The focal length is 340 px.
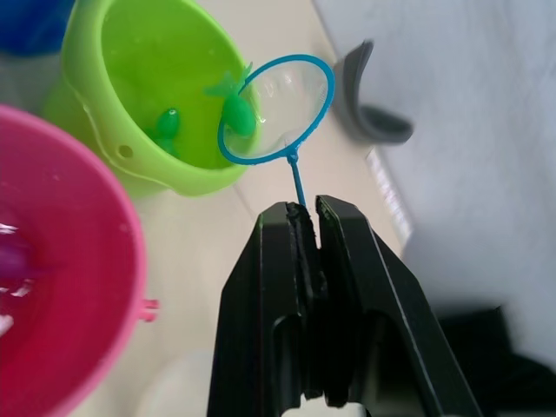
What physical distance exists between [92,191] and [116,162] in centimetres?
2.4

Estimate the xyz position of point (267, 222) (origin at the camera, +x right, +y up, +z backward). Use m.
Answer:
(-0.003, -0.004, -0.076)

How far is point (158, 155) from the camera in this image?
0.551 feet

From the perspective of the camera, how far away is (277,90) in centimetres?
20.3

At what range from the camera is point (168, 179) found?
180 mm

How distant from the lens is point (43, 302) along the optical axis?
179mm

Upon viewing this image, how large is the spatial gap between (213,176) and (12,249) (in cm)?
10.9

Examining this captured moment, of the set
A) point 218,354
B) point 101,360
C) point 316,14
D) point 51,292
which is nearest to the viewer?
point 218,354

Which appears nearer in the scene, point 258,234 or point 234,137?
point 258,234

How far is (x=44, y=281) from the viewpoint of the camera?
181mm

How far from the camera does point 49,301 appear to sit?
0.583 ft

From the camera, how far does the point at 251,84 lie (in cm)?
20.5

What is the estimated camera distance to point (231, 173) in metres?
0.201

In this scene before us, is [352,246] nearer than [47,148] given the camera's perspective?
Yes

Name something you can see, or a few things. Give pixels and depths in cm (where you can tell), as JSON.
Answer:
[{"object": "bright green toy fish", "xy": [237, 112], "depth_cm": 20.0}, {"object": "net", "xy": [275, 110]}]

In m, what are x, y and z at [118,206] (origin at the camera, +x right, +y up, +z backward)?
(-0.071, 0.000, -0.151)

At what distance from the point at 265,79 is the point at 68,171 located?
118mm

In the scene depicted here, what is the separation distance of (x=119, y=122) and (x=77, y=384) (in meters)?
0.109
